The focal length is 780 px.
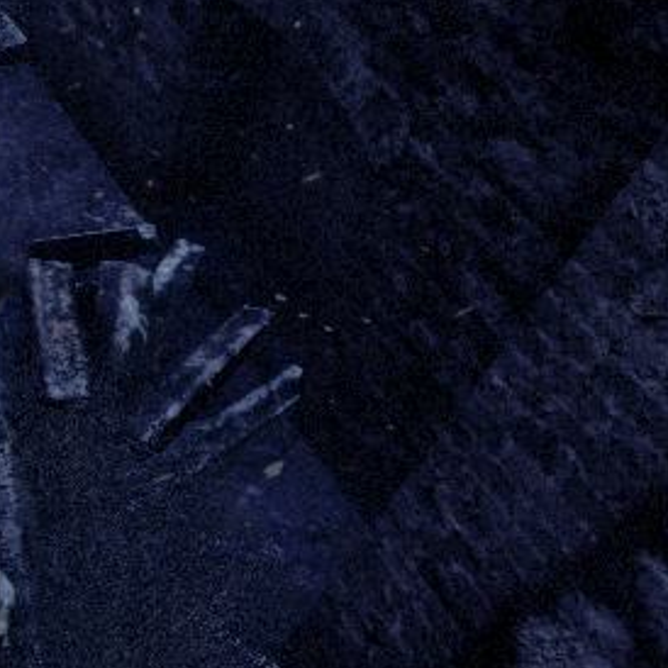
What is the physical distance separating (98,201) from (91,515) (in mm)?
2291

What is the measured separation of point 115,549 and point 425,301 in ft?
4.70

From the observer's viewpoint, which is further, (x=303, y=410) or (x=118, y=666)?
(x=303, y=410)

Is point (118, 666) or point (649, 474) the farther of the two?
point (118, 666)

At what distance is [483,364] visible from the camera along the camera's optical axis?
2.83 meters

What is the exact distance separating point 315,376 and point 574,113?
1.65 metres

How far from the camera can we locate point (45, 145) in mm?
4711

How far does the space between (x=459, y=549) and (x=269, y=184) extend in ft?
8.89

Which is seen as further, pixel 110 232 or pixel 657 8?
pixel 110 232

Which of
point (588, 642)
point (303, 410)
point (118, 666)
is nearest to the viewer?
point (588, 642)

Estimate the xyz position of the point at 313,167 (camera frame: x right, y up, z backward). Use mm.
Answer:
(-123, 810, -3904)

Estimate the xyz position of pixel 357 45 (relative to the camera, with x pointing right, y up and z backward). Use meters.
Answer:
(0.07, 1.06, -2.98)

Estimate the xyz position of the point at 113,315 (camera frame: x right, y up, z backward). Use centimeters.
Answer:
(-100, 7, -342)

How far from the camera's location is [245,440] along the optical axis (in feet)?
11.3

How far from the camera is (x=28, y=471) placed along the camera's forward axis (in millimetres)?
2613

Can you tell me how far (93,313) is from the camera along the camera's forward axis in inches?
135

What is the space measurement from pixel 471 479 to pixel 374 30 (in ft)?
5.83

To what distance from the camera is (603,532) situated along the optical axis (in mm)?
1618

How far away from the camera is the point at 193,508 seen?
119 inches

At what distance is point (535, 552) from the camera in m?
1.75

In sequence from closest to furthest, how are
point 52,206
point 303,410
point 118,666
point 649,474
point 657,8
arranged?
1. point 649,474
2. point 657,8
3. point 118,666
4. point 303,410
5. point 52,206

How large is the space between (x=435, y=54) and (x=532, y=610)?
5.97 ft

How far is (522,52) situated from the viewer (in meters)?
2.48
